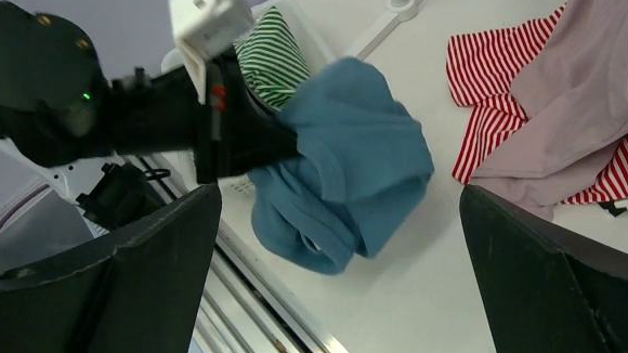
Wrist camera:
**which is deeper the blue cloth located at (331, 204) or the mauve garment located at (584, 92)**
The mauve garment.

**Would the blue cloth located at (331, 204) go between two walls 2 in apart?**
No.

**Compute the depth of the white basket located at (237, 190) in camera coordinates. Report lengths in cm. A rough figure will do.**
Somewhere near 59 cm.

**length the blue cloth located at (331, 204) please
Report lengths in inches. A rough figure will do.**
Somewhere around 7 in.

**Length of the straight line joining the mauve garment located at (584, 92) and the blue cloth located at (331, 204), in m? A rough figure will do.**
Roughly 0.34 m in a straight line.

